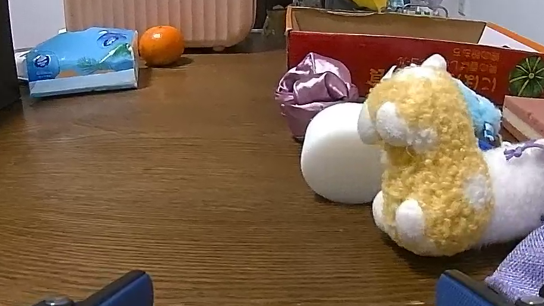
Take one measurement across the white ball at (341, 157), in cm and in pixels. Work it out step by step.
Actual size ≈ 6.3 cm
Edge pixels: (341, 103), (341, 202)
Size in pixels = 202 - 103 = 99 px
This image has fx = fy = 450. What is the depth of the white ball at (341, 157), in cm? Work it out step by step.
Depth = focal length × actual size / size in pixels = 450 × 6.3 / 99 = 28.6 cm
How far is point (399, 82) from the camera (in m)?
0.22
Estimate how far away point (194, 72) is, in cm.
55.9
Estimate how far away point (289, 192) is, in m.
0.30
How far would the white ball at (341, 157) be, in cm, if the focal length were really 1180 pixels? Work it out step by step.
Depth = focal length × actual size / size in pixels = 1180 × 6.3 / 99 = 75.1 cm
